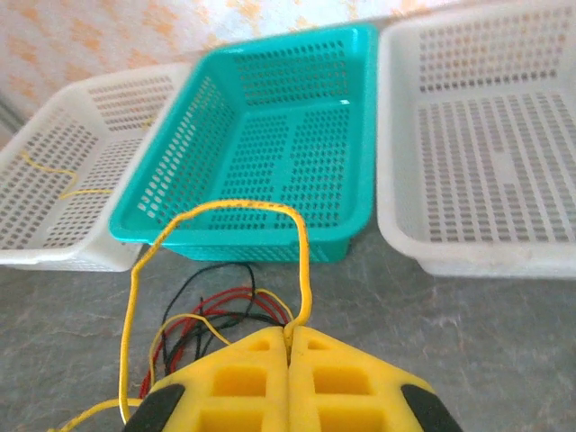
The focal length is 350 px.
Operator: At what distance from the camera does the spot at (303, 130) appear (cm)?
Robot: Looks like 52.5 cm.
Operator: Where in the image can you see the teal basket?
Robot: (157, 175)
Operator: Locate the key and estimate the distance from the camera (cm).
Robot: The camera can't see the key from here.
